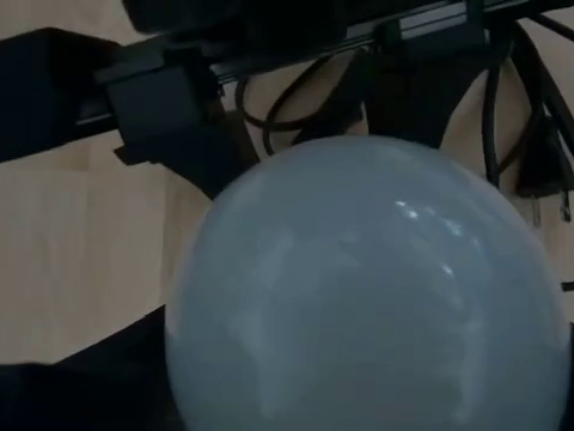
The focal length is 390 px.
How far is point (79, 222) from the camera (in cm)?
20.6
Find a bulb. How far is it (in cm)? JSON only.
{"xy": [366, 316], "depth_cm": 5.8}
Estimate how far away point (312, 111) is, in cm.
20.5
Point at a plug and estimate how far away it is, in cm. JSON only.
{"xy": [547, 178], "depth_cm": 18.8}
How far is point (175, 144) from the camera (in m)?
0.104
